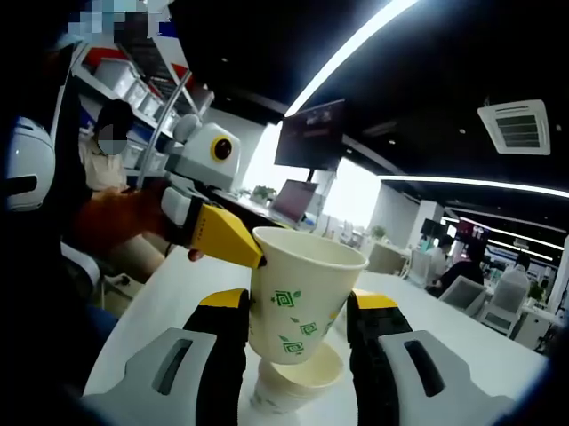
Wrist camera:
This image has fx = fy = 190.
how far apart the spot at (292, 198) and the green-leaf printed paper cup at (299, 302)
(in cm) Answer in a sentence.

A string stretched from the spot at (292, 198) to the green-leaf printed paper cup at (299, 302) would measure 98.2 centimeters.

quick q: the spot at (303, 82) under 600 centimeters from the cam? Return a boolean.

True

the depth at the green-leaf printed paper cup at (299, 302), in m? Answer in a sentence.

The estimated depth of the green-leaf printed paper cup at (299, 302) from the camera is 0.090 meters.

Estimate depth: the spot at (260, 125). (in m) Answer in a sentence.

The depth of the spot at (260, 125) is 4.683 meters.

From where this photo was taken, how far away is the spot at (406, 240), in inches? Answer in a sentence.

Along the camera's viewing axis, the spot at (406, 240) is 250.1 inches out.

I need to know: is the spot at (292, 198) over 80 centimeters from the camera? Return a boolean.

True

